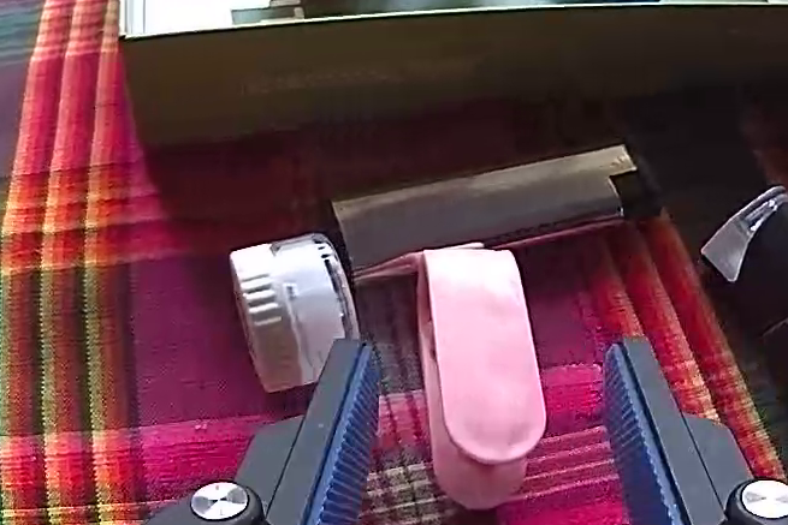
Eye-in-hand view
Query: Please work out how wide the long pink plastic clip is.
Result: 2.0 centimeters
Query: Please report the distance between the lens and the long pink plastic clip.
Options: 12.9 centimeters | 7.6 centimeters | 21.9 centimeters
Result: 12.9 centimeters
